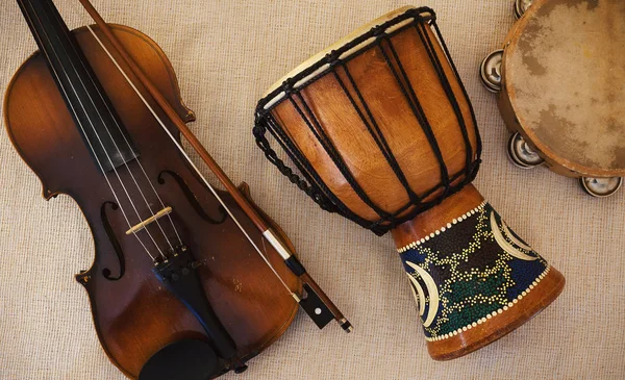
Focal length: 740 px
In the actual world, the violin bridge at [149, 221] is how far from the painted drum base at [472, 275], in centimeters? 28.3 centimeters
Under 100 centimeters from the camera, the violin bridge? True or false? true
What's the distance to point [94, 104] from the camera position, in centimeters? 63.8 centimeters
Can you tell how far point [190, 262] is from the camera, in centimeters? 64.0 centimeters
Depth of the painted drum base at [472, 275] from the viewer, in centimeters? 63.9 centimeters
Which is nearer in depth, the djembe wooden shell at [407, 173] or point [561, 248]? the djembe wooden shell at [407, 173]
